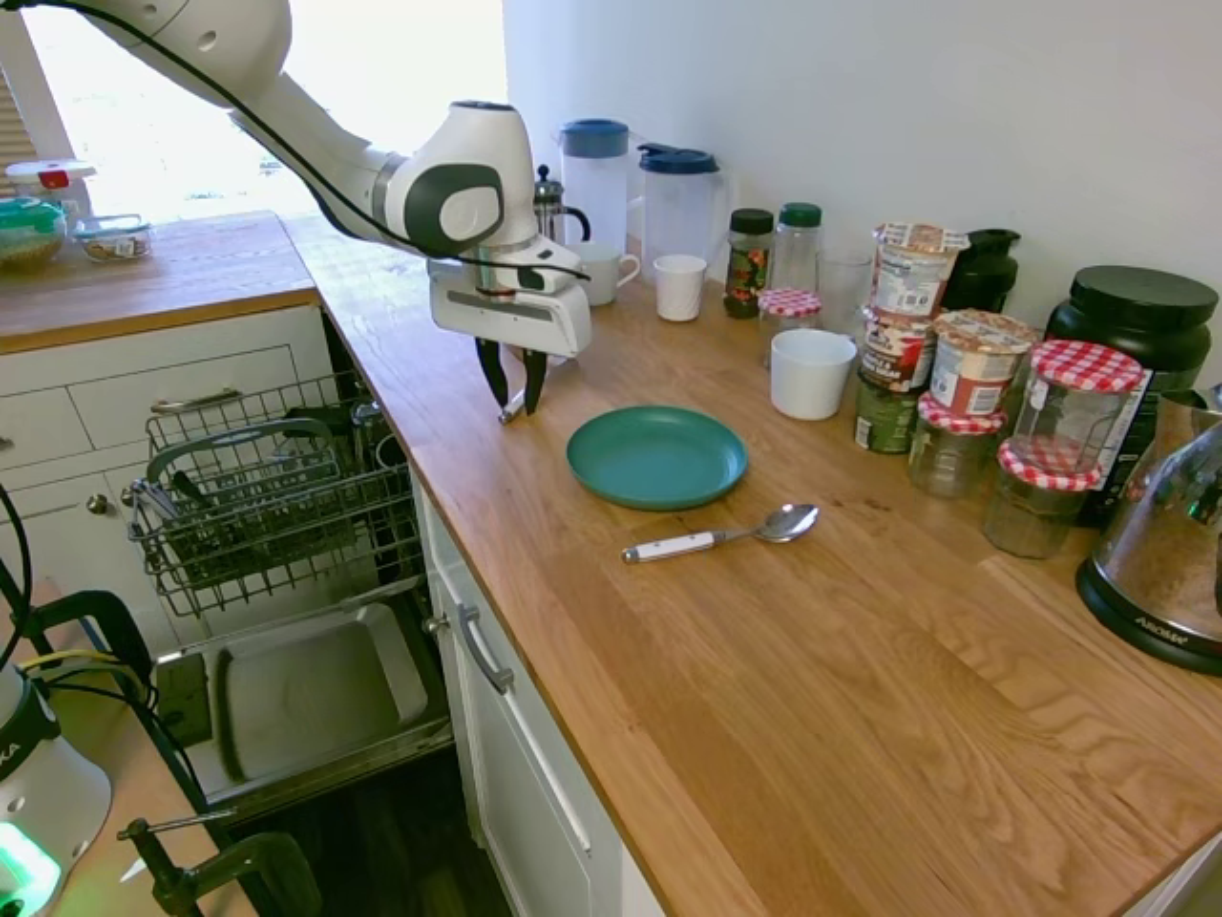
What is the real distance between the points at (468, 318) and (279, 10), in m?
0.382
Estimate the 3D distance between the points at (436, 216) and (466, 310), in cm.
19.3
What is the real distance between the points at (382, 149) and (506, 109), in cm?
12.3
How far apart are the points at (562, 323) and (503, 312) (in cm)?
8.0
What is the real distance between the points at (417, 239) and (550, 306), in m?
0.161
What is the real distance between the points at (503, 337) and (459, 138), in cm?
22.6
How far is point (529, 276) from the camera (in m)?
0.761
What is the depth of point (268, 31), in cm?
50.1
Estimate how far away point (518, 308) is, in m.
0.815
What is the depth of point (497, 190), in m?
0.700
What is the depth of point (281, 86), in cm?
62.6
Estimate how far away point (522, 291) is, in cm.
77.6
